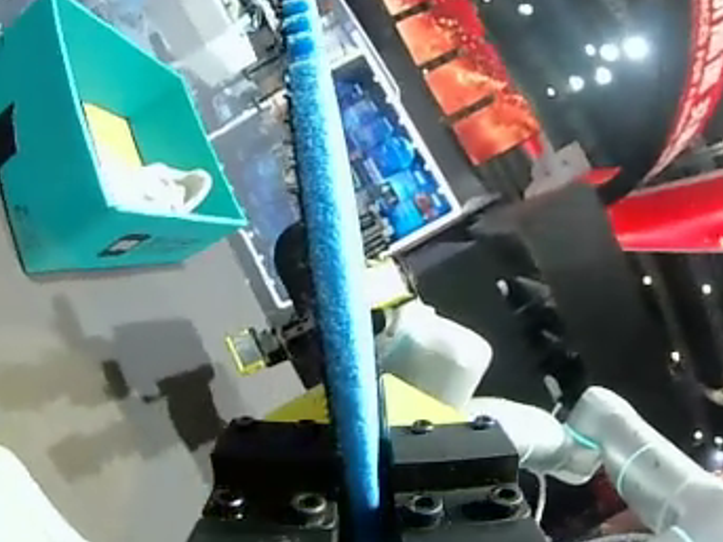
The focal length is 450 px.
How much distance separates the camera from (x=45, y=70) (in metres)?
0.342

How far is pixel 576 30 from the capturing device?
15.738 ft

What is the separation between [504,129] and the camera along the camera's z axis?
249.88 inches

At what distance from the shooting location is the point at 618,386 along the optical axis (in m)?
2.509

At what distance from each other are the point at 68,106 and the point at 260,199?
4832mm

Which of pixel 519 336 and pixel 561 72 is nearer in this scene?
pixel 519 336

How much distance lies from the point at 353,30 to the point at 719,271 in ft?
20.534

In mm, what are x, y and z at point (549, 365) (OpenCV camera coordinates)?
(1188, 638, 2652)

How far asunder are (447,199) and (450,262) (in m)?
4.372

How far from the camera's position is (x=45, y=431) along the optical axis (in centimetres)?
30.4

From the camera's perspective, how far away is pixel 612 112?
5039 millimetres

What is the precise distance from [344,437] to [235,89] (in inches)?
231.21

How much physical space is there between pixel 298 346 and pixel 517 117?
22.507 feet

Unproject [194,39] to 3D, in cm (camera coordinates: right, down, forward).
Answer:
(-197.0, -260.4, 438.7)

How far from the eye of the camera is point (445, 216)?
667.7cm

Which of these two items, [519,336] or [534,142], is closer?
[519,336]

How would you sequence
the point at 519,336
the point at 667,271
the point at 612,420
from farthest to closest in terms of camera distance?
the point at 667,271 > the point at 519,336 > the point at 612,420

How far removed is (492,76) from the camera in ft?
20.287

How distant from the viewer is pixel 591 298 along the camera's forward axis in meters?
2.376

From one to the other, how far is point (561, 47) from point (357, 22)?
313.5 cm

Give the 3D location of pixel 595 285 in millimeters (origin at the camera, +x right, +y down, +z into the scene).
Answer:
(1356, 118, 2353)

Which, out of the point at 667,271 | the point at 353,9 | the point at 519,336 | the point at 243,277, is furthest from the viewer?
the point at 353,9

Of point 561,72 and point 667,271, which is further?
point 561,72
